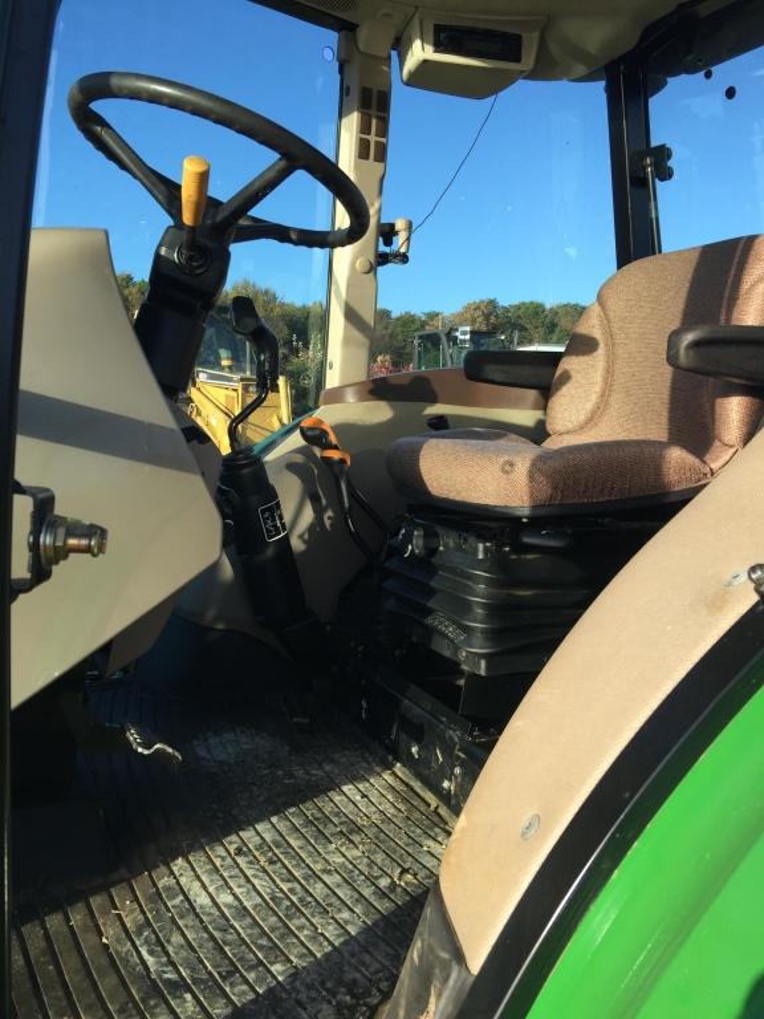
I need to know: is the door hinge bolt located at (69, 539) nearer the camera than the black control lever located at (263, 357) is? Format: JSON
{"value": true}

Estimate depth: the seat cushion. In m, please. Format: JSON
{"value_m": 1.87}

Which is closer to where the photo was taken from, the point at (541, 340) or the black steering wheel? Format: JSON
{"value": "black steering wheel"}

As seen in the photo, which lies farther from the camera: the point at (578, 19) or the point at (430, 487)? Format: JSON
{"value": "point at (578, 19)"}

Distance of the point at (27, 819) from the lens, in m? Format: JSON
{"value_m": 1.66}

